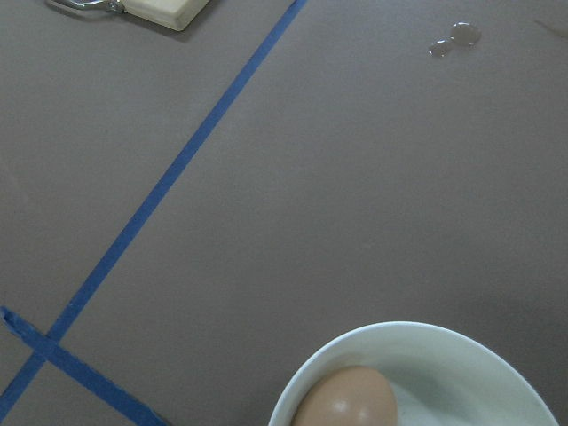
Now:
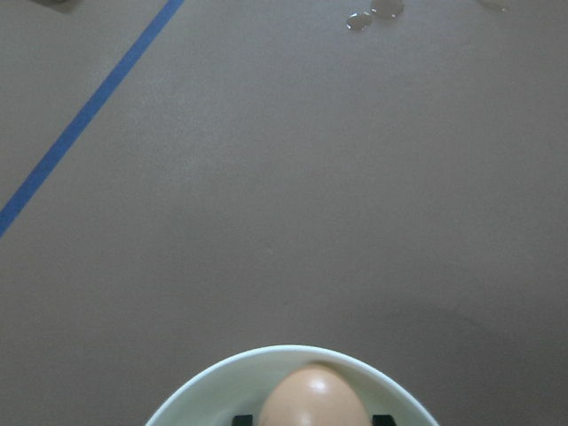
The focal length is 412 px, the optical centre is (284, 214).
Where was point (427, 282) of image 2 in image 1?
[508, 277]
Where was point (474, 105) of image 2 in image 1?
[548, 123]
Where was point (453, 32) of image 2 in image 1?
[526, 58]
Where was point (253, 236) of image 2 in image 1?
[353, 233]
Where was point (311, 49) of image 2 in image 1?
[397, 73]
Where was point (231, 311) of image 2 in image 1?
[336, 295]
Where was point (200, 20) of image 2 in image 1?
[298, 48]
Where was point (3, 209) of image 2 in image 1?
[143, 204]
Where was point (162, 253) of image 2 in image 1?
[276, 244]
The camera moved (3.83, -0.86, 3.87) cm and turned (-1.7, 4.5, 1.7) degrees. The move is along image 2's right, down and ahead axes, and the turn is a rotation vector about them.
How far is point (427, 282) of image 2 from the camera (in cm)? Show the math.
Same point in image 1: (508, 277)
Lens distortion: small
With the camera's turn undone = (508, 277) rotated by (1.7, -4.5, -1.7) degrees = (468, 256)
Disparity in x = 468 - 427 = 41 px
Pixels from centre = 468 - 284 = 184 px
Depth = (focal length * move right - pixels from centre * move ahead) / disparity = (412 * 3.83 - 184 * 3.87) / 41 = (1577.96 - 712.08) / 41 = 865.88 / 41 = 21.1 cm
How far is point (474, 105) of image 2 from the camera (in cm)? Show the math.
Same point in image 1: (548, 123)
Lens distortion: small
With the camera's turn undone = (548, 123) rotated by (1.7, -4.5, -1.7) degrees = (503, 107)
Disparity in x = 503 - 474 = 29 px
Pixels from centre = 503 - 284 = 219 px
Depth = (focal length * move right - pixels from centre * move ahead) / disparity = (412 * 3.83 - 219 * 3.87) / 29 = (1577.96 - 847.53) / 29 = 730.43 / 29 = 25.2 cm
